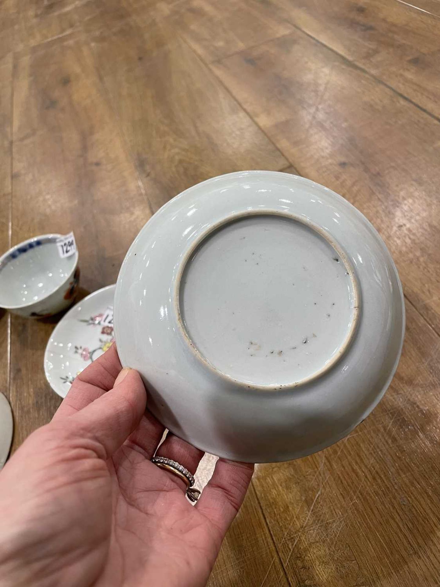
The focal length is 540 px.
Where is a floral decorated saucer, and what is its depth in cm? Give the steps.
Position in the image: (80, 338)
Edges: (50, 385), (114, 285)
Size in the image = √((114 - 50)² + (385 - 285)²) = 119 px
Physical size ≈ 9.3 cm
Distance = focal length × physical size / size in the image = 540 × 9.3 / 119 = 42.2 cm
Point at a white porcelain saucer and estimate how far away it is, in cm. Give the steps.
Position in the image: (260, 315)
Edges: (173, 199), (346, 432)
Size in the image = √((346 - 173)² + (432 - 199)²) = 290 px
Physical size ≈ 14.0 cm
Distance = focal length × physical size / size in the image = 540 × 14.0 / 290 = 26.1 cm
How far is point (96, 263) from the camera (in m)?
0.464
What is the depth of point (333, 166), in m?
0.461
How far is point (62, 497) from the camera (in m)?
0.244
